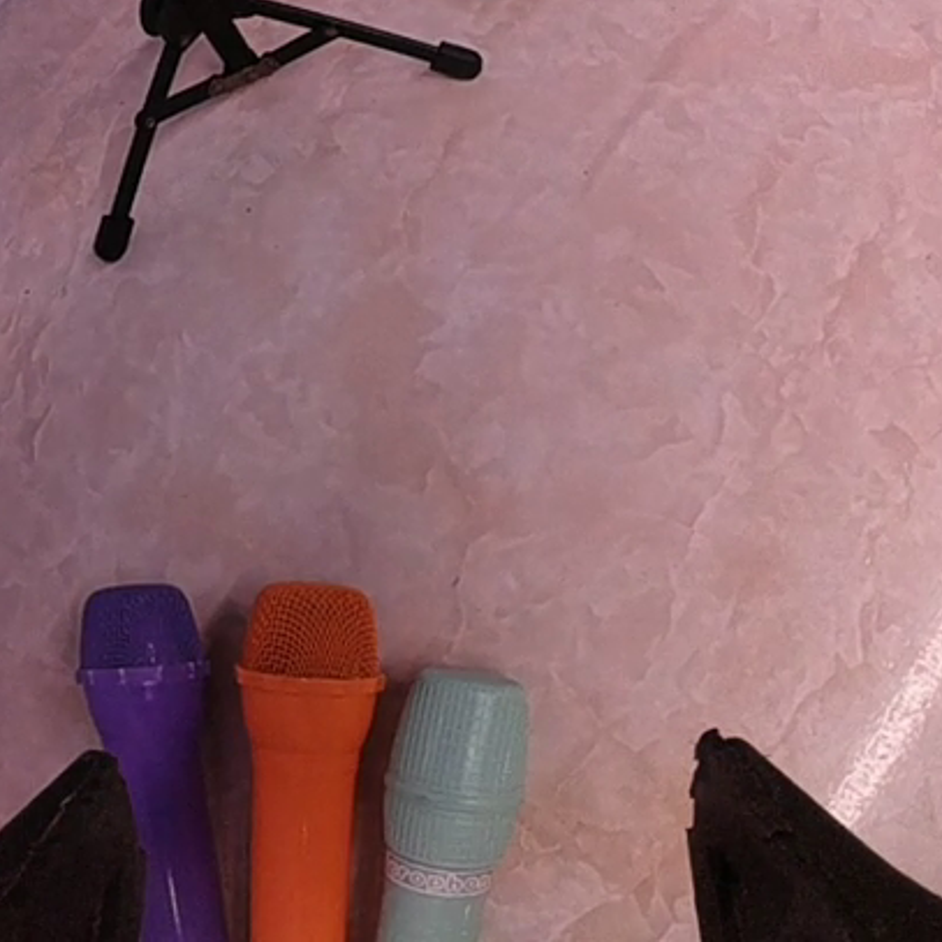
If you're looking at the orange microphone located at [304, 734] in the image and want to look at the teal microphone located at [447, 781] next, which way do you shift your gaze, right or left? Right
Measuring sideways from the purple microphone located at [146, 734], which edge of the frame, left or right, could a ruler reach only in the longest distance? Right
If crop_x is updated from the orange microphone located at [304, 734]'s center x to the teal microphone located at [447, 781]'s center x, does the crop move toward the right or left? Right
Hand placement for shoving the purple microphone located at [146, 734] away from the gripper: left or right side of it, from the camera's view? Right
